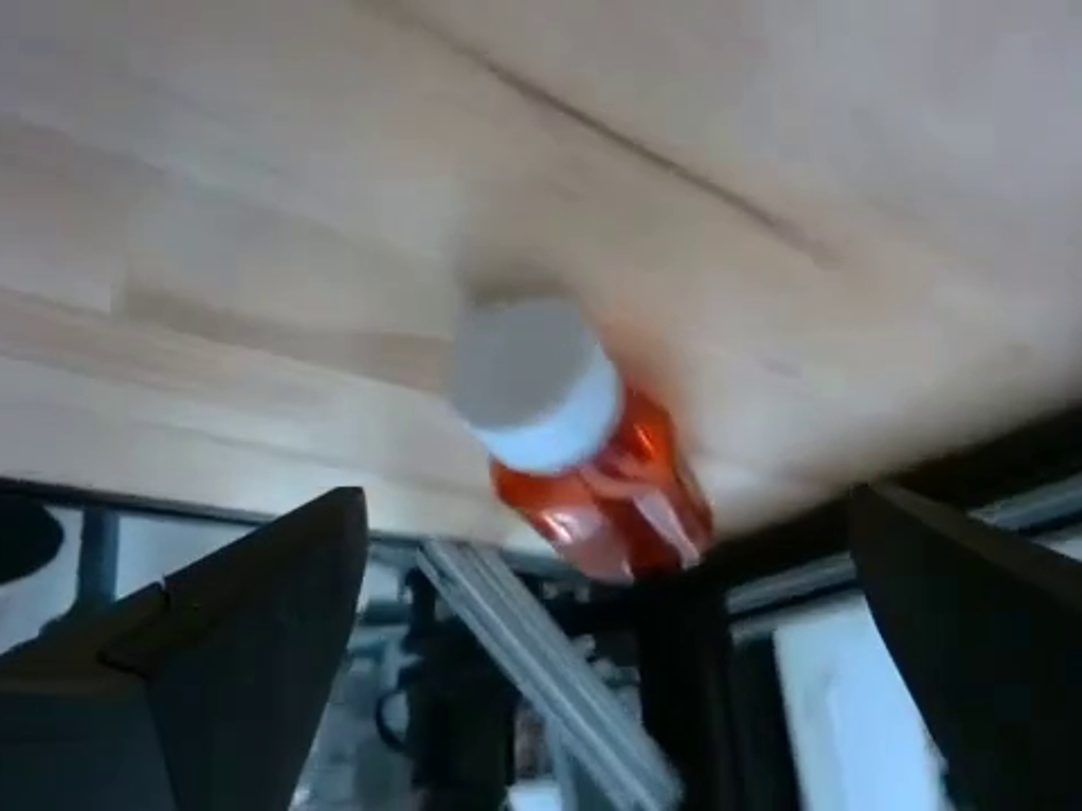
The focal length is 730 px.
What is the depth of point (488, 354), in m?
0.141
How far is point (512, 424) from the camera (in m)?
0.136
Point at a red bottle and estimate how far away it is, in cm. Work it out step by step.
Pixel: (593, 480)
Edges: (493, 483), (654, 402)
Size in the image = sqrt((654 - 493)^2 + (483 - 402)^2) = 180 px
Physical size ≈ 4.0 cm
Distance from the camera = focal length * physical size / size in the image = 730 * 4.0 / 180 = 16.2 cm
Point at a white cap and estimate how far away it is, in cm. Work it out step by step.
Pixel: (539, 397)
Edges: (488, 306), (578, 463)
Size in the image = sqrt((578 - 488)^2 + (463 - 306)^2) = 181 px
Physical size ≈ 3.6 cm
Distance from the camera = focal length * physical size / size in the image = 730 * 3.6 / 181 = 14.5 cm
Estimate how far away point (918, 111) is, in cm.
10.9
